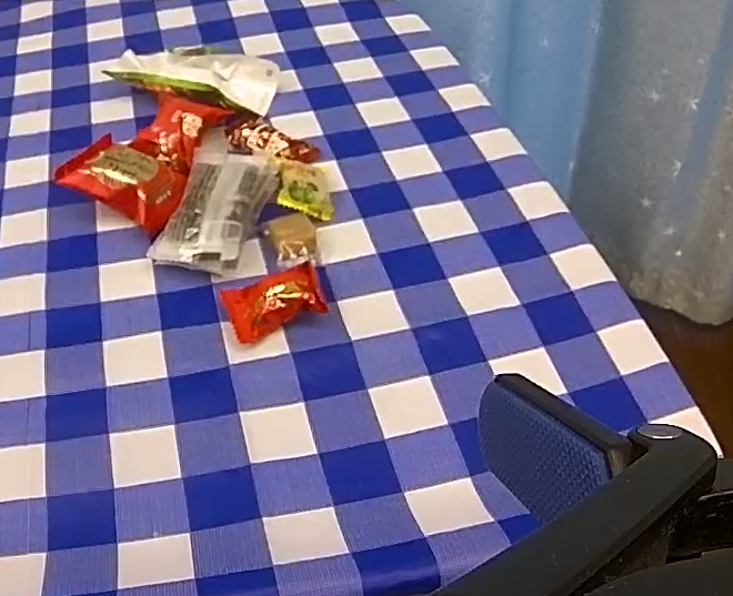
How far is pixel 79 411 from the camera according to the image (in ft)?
1.161

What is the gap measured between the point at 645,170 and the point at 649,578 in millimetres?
1299

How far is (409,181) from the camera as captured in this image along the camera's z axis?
475 mm

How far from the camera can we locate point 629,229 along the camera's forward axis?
1371 mm

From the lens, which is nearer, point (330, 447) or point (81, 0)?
point (330, 447)

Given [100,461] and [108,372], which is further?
[108,372]

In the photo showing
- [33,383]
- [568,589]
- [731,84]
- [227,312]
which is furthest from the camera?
[731,84]

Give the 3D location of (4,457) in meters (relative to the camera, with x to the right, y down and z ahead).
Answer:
(-0.153, 0.073, 0.332)

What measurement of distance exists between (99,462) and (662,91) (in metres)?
1.067

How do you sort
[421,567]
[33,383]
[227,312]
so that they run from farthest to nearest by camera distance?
[227,312] > [33,383] > [421,567]

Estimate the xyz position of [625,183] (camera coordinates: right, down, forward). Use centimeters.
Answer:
(43.1, -17.5, 131.8)

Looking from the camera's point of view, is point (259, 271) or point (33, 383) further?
point (259, 271)

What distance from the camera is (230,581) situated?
29.9cm

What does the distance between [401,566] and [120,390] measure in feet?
0.491

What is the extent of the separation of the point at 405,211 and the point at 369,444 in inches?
6.05

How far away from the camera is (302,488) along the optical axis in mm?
331

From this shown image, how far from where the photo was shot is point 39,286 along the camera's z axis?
16.01 inches

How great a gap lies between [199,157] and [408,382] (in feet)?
0.615

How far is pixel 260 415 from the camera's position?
358 mm

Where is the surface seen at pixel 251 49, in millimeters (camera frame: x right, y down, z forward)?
(-81, -179, 580)

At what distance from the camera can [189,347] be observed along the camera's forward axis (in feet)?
1.257

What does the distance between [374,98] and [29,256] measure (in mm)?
244

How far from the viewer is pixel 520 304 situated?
407mm
